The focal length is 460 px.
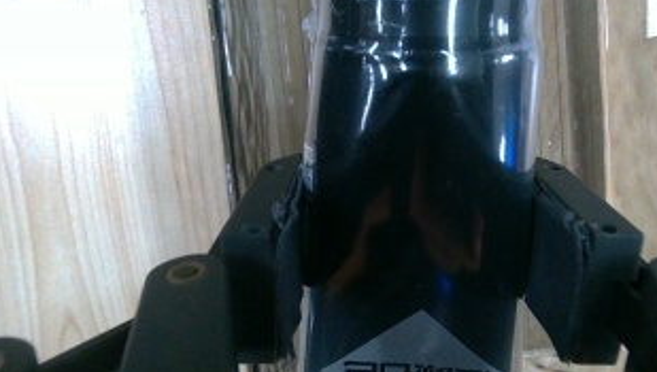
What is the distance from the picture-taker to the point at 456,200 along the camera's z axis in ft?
0.254

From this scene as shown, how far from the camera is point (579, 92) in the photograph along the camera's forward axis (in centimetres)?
19.3

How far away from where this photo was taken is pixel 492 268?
80 mm

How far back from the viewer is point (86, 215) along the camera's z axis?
21.3 centimetres

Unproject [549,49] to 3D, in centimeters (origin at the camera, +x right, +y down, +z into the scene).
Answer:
(9.7, -5.9, 19.1)

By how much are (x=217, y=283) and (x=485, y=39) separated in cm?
5.6

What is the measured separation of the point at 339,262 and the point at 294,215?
12 millimetres

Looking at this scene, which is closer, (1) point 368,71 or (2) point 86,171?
(1) point 368,71

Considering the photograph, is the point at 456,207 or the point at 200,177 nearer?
the point at 456,207

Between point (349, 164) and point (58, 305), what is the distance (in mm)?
194

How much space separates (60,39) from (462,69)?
0.192 m

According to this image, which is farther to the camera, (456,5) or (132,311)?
(132,311)

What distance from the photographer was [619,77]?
0.600 ft

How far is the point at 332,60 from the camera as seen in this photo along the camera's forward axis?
0.079 meters

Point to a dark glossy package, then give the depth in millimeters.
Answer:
(419, 69), 73 millimeters

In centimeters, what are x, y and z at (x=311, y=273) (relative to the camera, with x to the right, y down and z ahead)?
(-0.3, 1.6, 8.8)

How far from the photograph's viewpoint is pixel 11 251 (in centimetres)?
21.7

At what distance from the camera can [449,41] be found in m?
0.072
